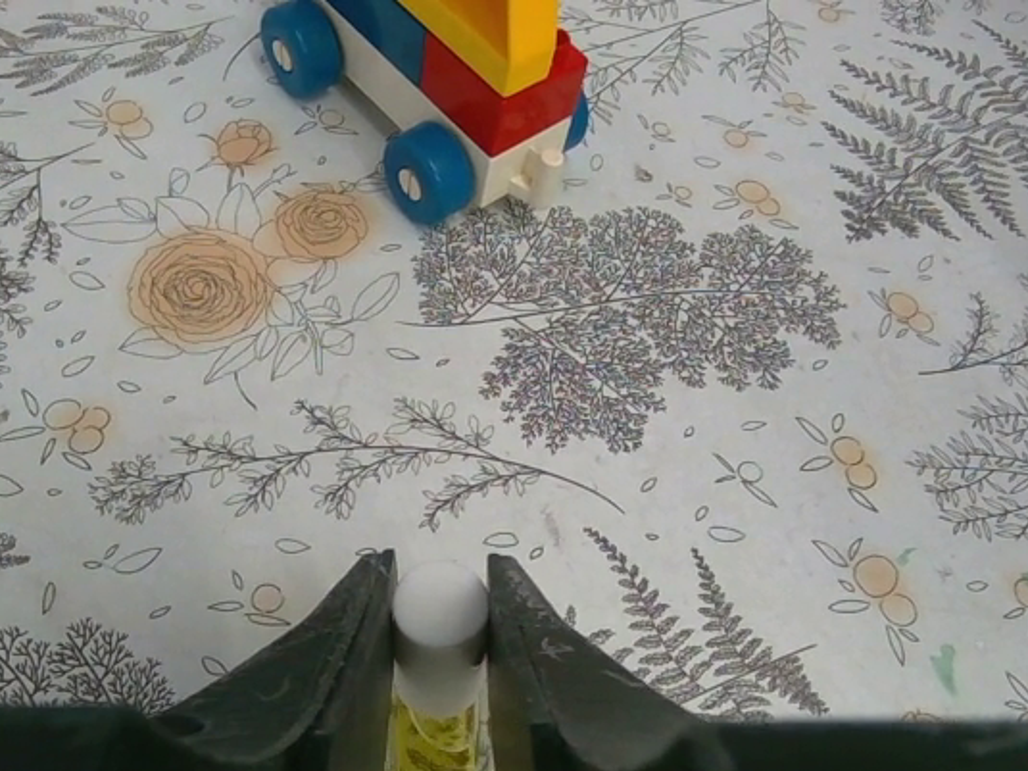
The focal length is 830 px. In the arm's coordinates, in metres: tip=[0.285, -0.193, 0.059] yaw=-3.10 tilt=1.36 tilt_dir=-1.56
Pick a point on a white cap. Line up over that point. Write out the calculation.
White cap: at (442, 606)
Where the gripper would land: (437, 574)
Gap right in the picture ≈ -0.001 m
Gap up in the picture ≈ -0.012 m
Picture right, in the arm's axes = (cos(yaw), sin(yaw)) = (cos(-3.10), sin(-3.10)) = (-0.999, -0.042)
Picture up, in the arm's axes = (-sin(yaw), cos(yaw)) = (0.042, -0.999)
Move = gap right × picture right + gap up × picture up = -0.001 × (-0.999, -0.042) + (-0.012) × (0.042, -0.999) = (0.000, 0.012) m
Target = tip + move = (0.285, -0.193) + (0.000, 0.012) = (0.285, -0.181) m
Length of the move = √(0.000² + 0.012²) = 0.012 m
Lined up to begin with (within 0.02 m)? 0.012 < 0.02, so yes
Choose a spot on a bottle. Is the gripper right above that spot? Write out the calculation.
Bottle: at (437, 760)
Where the gripper would land: (437, 574)
Gap right in the picture ≈ 0.002 m
Gap up in the picture ≈ -0.029 m
Picture right, in the arm's axes = (cos(yaw), sin(yaw)) = (cos(-3.10), sin(-3.10)) = (-0.999, -0.042)
Picture up, in the arm's axes = (-sin(yaw), cos(yaw)) = (0.042, -0.999)
Move = gap right × picture right + gap up × picture up = 0.002 × (-0.999, -0.042) + (-0.029) × (0.042, -0.999) = (-0.003, 0.029) m
Target = tip + move = (0.285, -0.193) + (-0.003, 0.029) = (0.282, -0.164) m
Length of the move = √((-0.003)² + 0.029²) = 0.029 m
Lined up (within 0.02 m)? 0.029 ≥ 0.02, so no
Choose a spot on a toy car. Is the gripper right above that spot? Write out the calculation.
Toy car: at (483, 143)
Where the gripper would land: (437, 574)
Gap right in the picture ≈ 0.013 m
Gap up in the picture ≈ 0.132 m
Picture right, in the arm's axes = (cos(yaw), sin(yaw)) = (cos(-3.10), sin(-3.10)) = (-0.999, -0.042)
Picture up, in the arm's axes = (-sin(yaw), cos(yaw)) = (0.042, -0.999)
Move = gap right × picture right + gap up × picture up = 0.013 × (-0.999, -0.042) + 0.132 × (0.042, -0.999) = (-0.007, -0.132) m
Target = tip + move = (0.285, -0.193) + (-0.007, -0.132) = (0.278, -0.325) m
Length of the move = √((-0.007)² + (-0.132)²) = 0.132 m
Lined up (within 0.02 m)? 0.132 ≥ 0.02, so no
